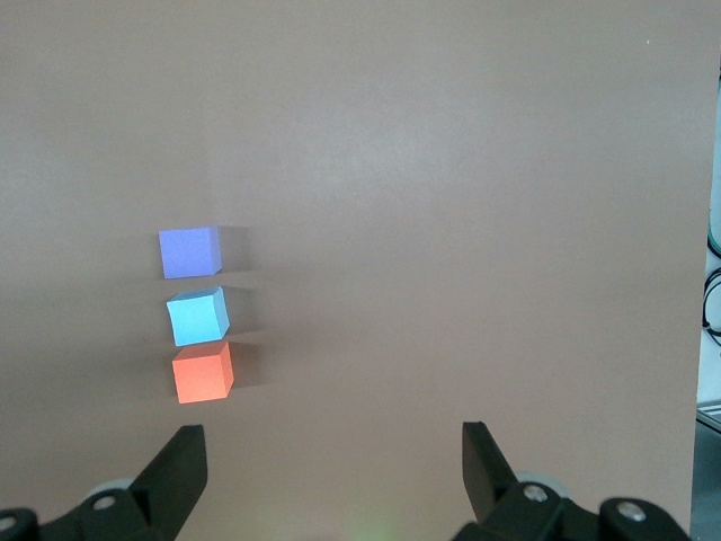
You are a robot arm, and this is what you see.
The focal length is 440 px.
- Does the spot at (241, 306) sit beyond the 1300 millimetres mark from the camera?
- no
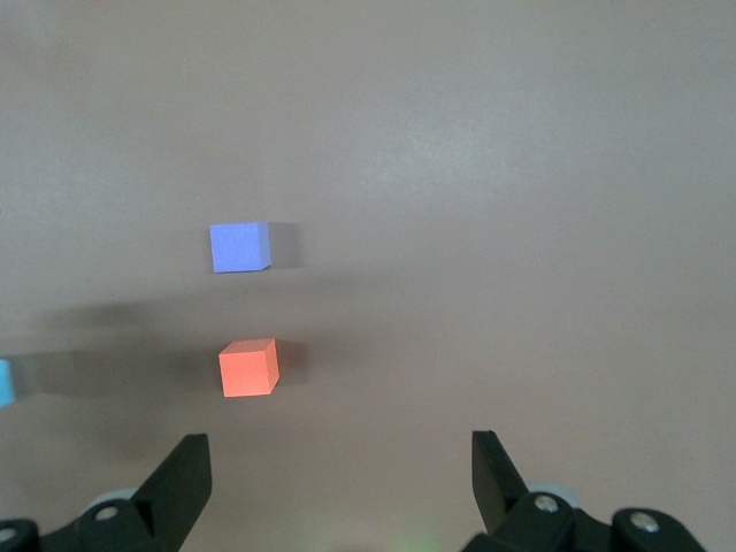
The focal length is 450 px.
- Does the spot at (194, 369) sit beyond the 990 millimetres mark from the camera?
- no
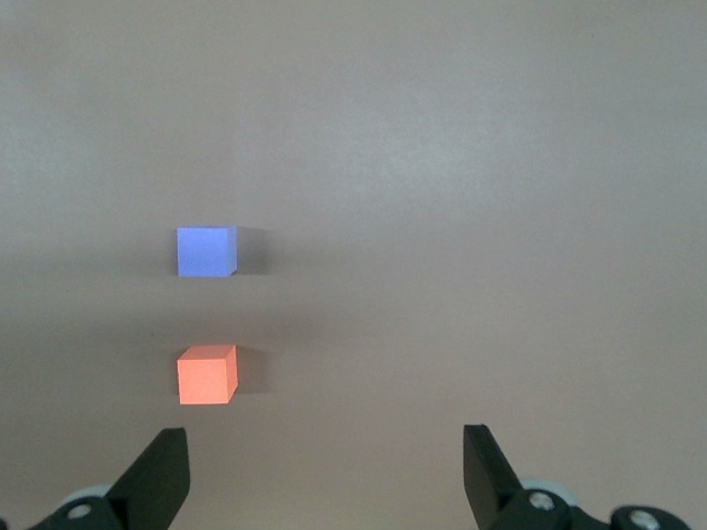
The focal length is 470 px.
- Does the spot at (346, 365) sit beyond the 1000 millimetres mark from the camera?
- no
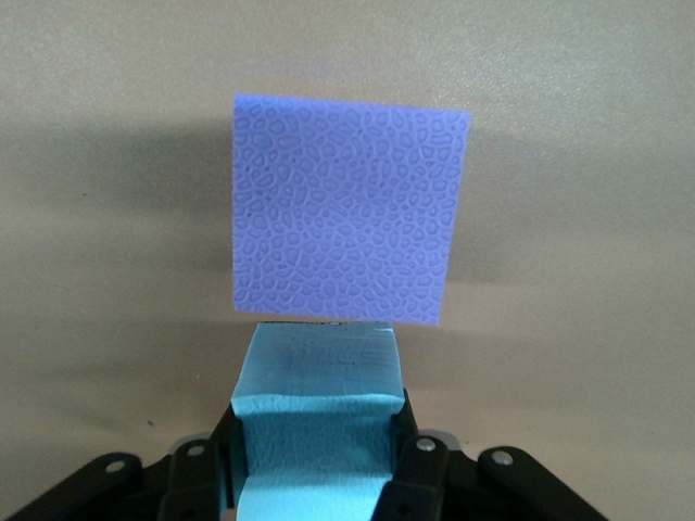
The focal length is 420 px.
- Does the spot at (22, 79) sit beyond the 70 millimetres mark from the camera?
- yes
